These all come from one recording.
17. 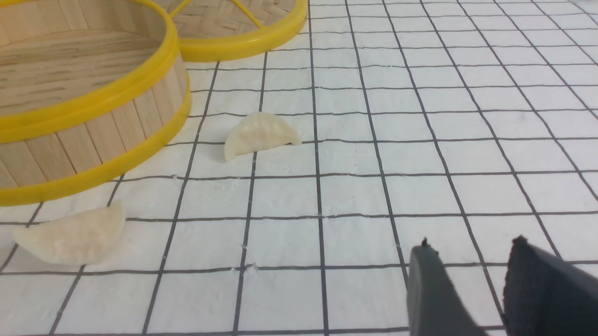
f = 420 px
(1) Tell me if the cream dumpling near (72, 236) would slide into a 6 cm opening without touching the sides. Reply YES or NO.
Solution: YES
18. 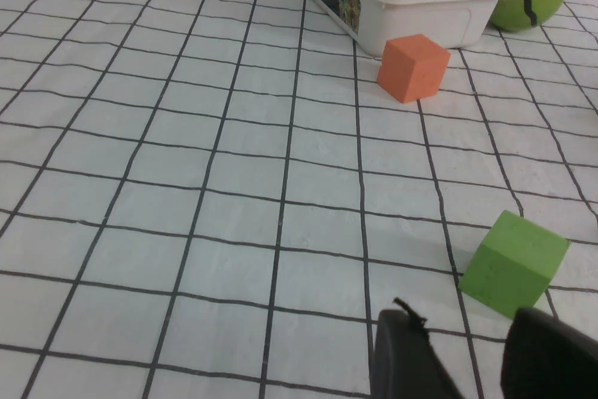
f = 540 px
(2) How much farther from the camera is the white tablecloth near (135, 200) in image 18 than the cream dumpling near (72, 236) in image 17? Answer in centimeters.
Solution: 5.6
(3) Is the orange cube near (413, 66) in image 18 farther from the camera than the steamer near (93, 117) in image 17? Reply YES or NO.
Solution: YES
